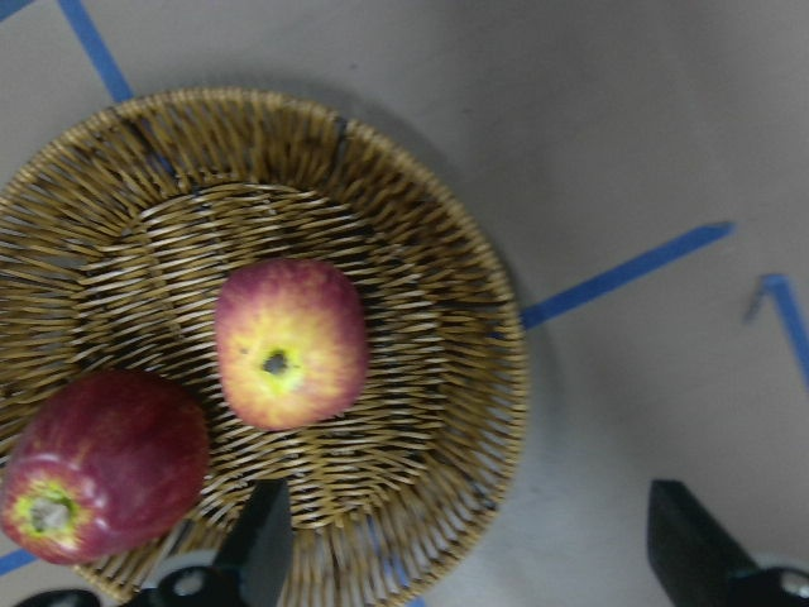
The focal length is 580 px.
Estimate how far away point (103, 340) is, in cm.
28.0
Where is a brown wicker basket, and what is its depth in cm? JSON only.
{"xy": [175, 189], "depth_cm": 26.5}
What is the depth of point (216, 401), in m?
0.291
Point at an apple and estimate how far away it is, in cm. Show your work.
Pixel: (287, 319)
Edge pixels: (282, 259), (300, 424)
Apparent size = sqrt((300 - 282)**2 + (424 - 259)**2) = 166 px
Real size ~ 6.6 cm
Depth = focal length * real size / apparent size = 580 * 6.6 / 166 = 23.1 cm
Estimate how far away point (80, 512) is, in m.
0.228
